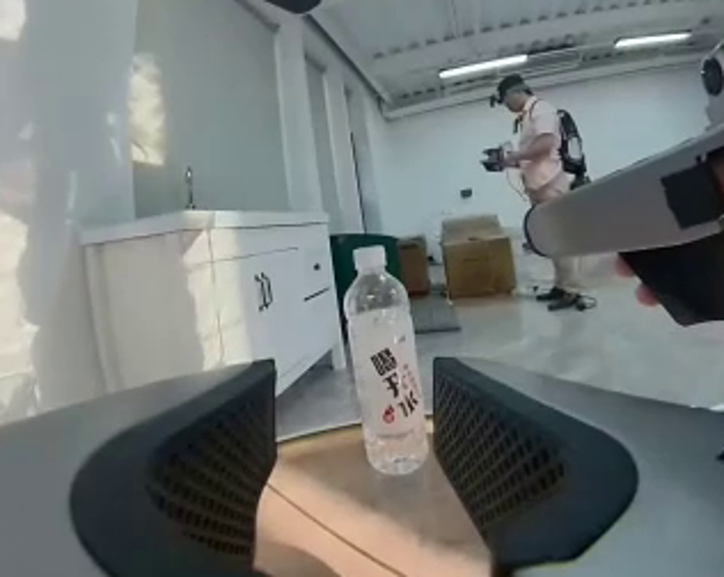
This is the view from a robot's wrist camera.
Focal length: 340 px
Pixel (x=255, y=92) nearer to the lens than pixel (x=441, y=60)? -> yes
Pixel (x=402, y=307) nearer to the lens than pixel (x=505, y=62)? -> yes
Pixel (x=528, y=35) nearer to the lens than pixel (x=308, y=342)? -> no
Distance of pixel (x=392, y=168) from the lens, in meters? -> 5.23
